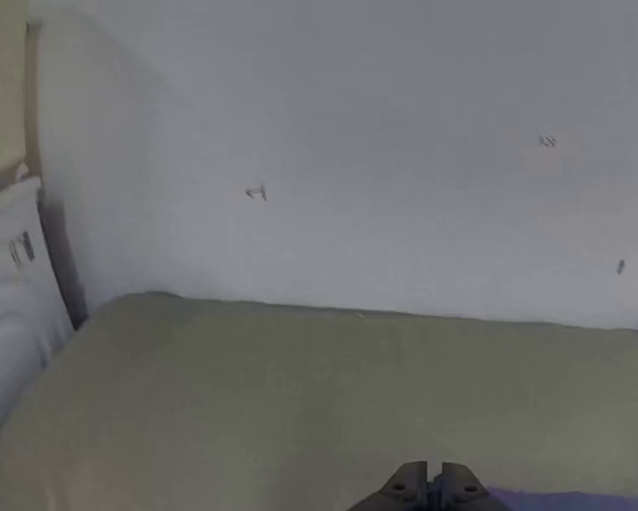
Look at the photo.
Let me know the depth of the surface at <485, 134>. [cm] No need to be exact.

Around 72 centimeters.

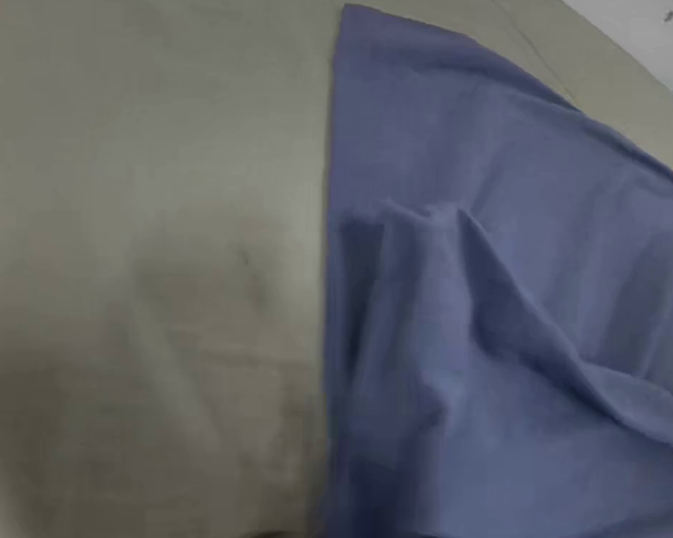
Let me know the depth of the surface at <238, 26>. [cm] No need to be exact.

Around 22 centimeters.

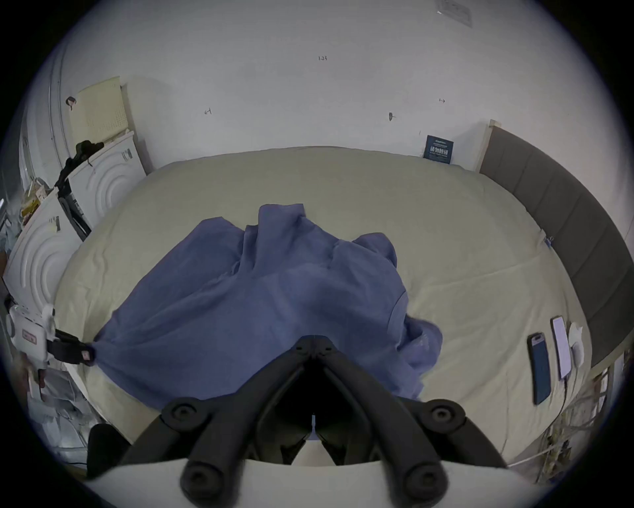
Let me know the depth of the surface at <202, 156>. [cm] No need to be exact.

Around 94 centimeters.

